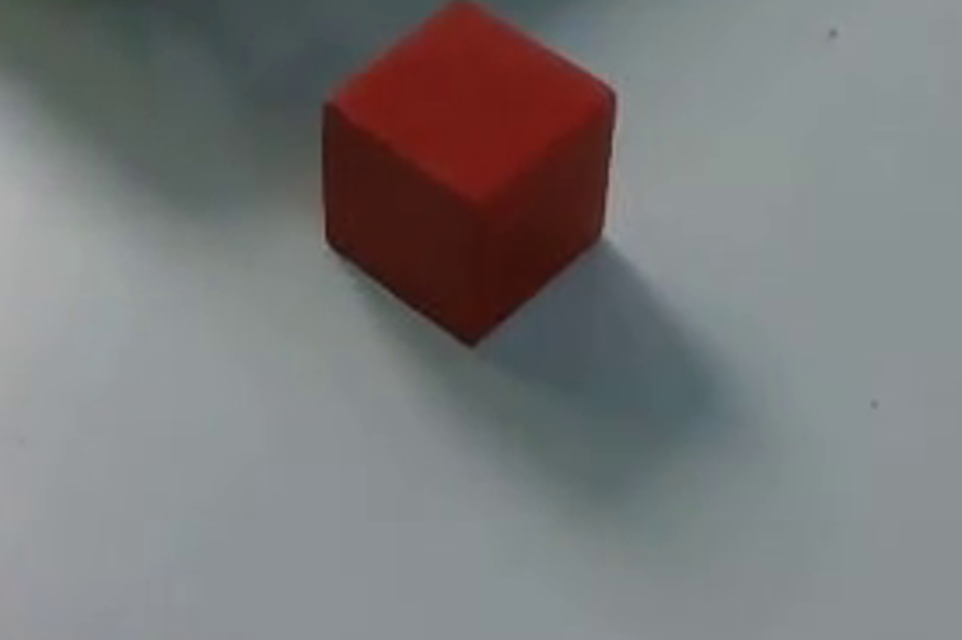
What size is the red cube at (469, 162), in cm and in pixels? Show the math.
True size: about 6.9 cm
Edge pixels: (382, 282), (551, 51)
Size in pixels = sqrt((551 - 382)^2 + (282 - 51)^2) = 286 px
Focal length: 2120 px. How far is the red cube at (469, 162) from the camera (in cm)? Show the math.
Distance from the camera = focal length * true size / size in pixels = 2120 * 6.9 / 286 = 51.1 cm
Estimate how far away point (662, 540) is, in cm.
47.3
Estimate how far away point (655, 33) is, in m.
0.584
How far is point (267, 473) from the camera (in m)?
0.488
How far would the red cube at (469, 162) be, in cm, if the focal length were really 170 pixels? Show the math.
Distance from the camera = focal length * true size / size in pixels = 170 * 6.9 / 286 = 4.1 cm
